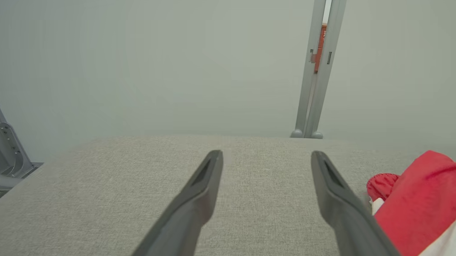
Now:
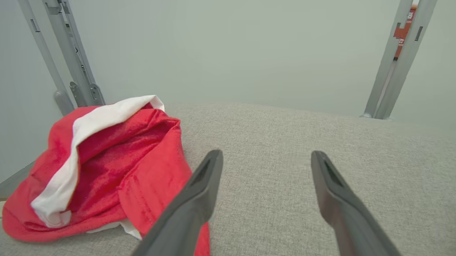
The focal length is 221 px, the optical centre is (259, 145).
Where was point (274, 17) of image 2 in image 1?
[198, 47]
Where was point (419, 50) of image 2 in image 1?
[332, 72]
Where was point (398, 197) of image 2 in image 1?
[304, 218]
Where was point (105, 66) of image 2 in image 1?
[17, 103]
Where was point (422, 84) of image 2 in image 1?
[339, 101]
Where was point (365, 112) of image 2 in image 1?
[296, 129]
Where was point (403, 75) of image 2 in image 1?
[322, 94]
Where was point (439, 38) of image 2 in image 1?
[346, 62]
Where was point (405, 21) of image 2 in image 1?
[317, 48]
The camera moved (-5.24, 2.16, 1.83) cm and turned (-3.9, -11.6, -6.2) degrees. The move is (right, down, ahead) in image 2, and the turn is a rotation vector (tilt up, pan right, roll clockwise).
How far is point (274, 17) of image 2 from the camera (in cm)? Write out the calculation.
Same point in image 1: (198, 47)
Lens distortion: small
Without the rotation = (198, 47) rotated by (3.9, 11.6, 6.2) degrees = (255, 28)
Shift in x = 255 - 274 = -19 px
Pixels from centre = 255 - 259 = -4 px
Depth = (focal length × move right - pixels from centre × move ahead) / shift = (221 × (-5.24) - (-4) × 1.83) / (-19) = (-1158.04 - (-7.32)) / (-19) = -1150.72 / (-19) = 60.6 cm
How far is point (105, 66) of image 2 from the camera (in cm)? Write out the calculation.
Same point in image 1: (17, 103)
Lens distortion: too large to triangulate
Depth ≈ 78.1 cm
